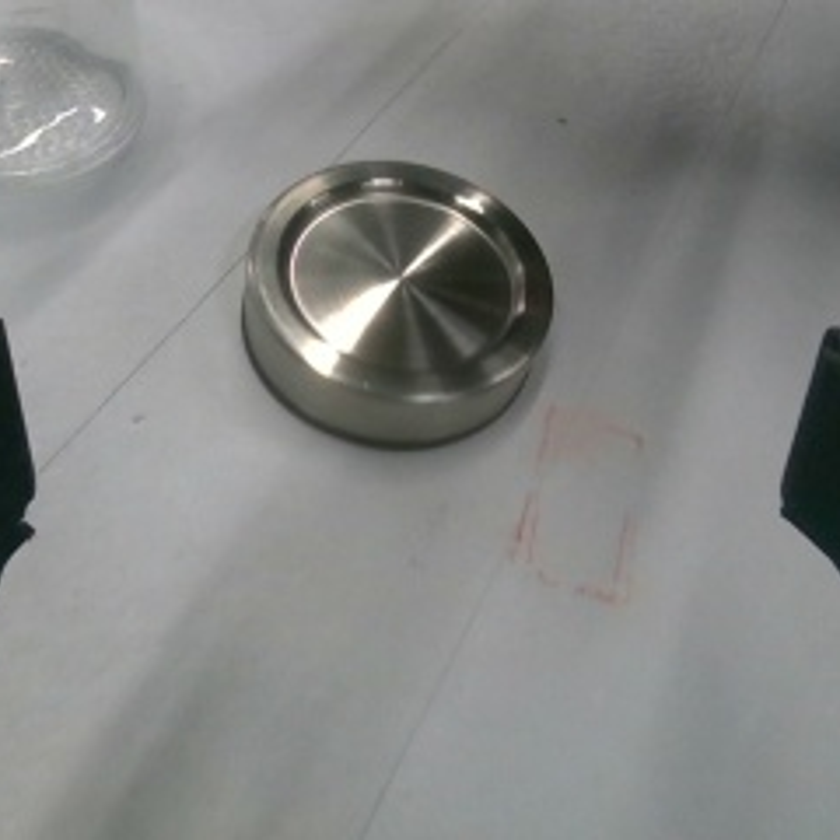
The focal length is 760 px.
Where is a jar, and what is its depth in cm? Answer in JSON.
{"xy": [1, 110], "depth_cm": 21.0}
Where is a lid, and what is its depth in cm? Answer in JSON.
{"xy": [400, 299], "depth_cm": 17.2}
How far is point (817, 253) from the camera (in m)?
0.226
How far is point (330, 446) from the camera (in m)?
0.171
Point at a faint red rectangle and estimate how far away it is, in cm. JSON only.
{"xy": [579, 509], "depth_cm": 17.1}
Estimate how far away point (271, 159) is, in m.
0.214
